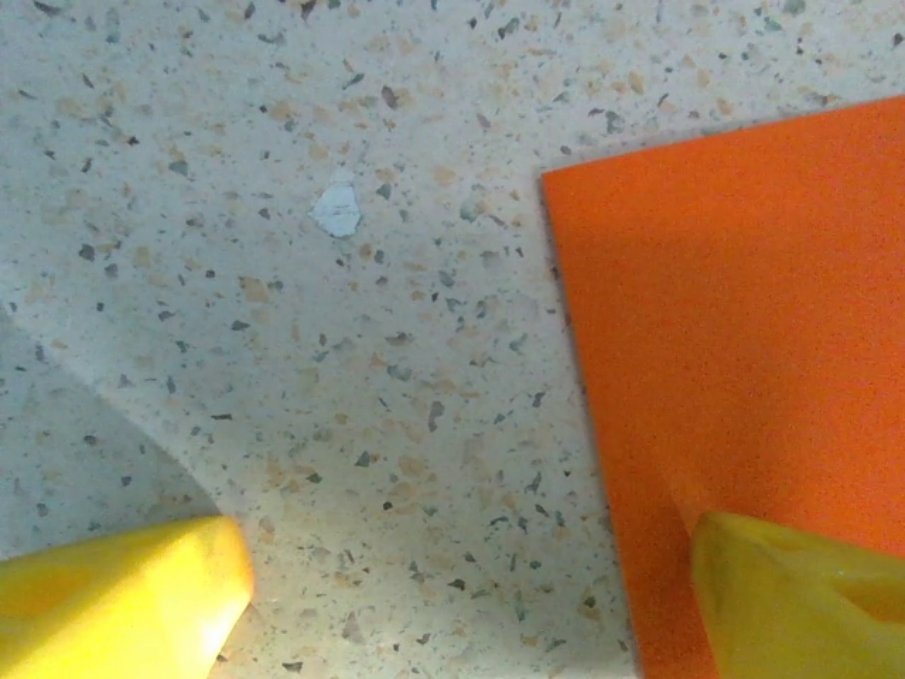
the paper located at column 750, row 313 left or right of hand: right
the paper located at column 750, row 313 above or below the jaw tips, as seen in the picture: above
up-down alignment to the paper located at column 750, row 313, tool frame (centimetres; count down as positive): -3.4
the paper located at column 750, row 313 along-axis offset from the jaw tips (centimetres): 1.9
